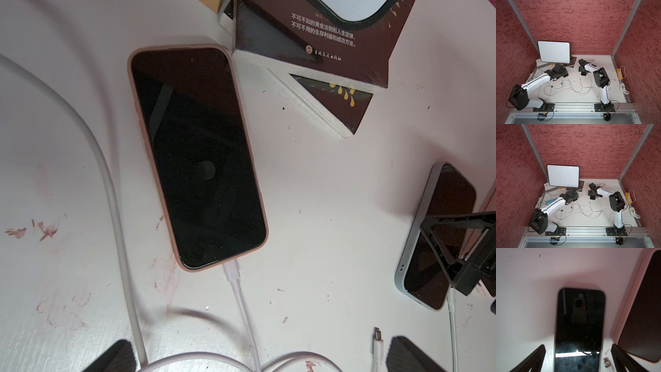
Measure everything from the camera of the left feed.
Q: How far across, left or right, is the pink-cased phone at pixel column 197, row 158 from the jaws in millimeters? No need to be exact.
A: left by 47
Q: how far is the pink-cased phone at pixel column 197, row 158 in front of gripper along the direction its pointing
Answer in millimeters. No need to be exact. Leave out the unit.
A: 123
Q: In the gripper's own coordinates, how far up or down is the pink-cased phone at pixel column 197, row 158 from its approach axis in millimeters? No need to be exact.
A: up by 26
